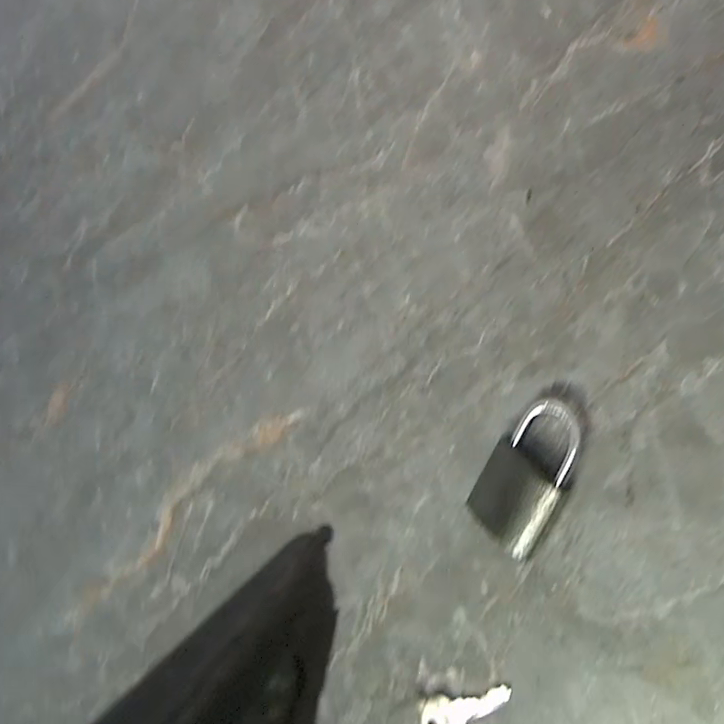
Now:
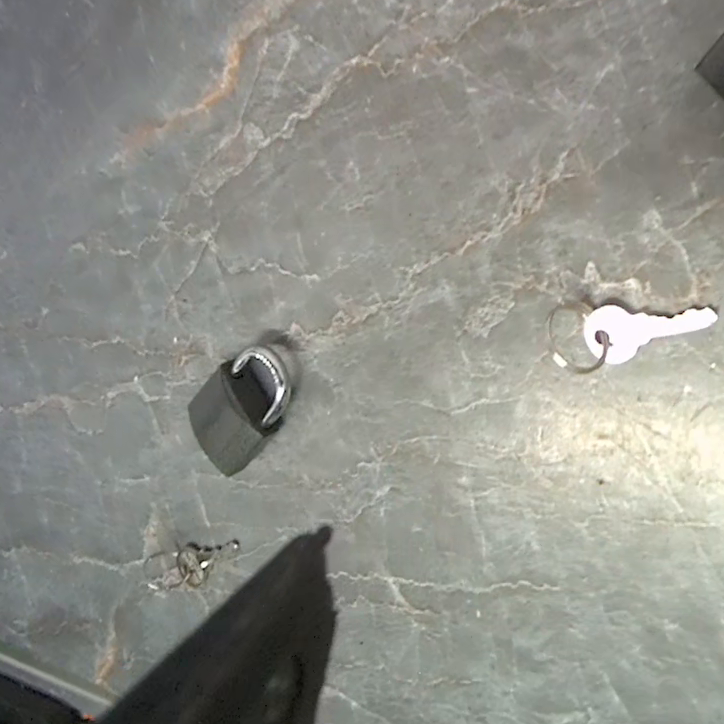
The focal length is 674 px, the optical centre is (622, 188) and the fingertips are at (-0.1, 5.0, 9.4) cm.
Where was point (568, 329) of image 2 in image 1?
[410, 723]
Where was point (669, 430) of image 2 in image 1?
out of view
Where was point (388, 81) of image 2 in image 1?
[276, 527]
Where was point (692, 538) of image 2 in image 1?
out of view
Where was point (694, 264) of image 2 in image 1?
[491, 650]
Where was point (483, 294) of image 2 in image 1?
[348, 702]
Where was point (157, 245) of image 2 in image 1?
[95, 696]
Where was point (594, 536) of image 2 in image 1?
out of view
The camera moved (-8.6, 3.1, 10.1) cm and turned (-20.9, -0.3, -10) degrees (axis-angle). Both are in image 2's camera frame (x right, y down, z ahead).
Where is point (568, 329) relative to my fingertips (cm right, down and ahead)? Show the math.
Match in image 1: (410, 723)
Lens distortion: small
Corrected for the turn = (410, 723) rotated by (20.9, 0.3, 10) degrees = (395, 367)
Parallax in x = 395 − 568 = -173 px
Pixels from centre = 395 − 622 = -227 px
Depth = (focal length × move right − pixels from centre × move ahead) ÷ parallax = (674 × (-8.6) − (-227) × 10.1) ÷ (-173) = (-5796.4 − (-2292.7)) ÷ (-173) = -3503.7 ÷ (-173) = 20.3 cm
Right of the camera ≈ -1.6 cm
Down from the camera ≈ 4.0 cm
From the fingertips = (right, down, depth) − fingertips = (-1.6, 4.0, 20.3) − (-0.1, 5.0, 9.4) = (-1.5, -1.0, 10.9) cm
Is that point where the fingertips would close? no
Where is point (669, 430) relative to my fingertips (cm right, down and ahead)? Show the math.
Match in image 1: out of view, so can't triangulate
Depth ≈ 19.5 cm
Right of the camera ≈ 1.3 cm
Down from the camera ≈ 6.6 cm
From the fingertips = (right, down, depth) − fingertips = (1.3, 6.6, 19.5) − (-0.1, 5.0, 9.4) = (1.4, 1.6, 10.1) cm
Is that point where the fingertips would close? no
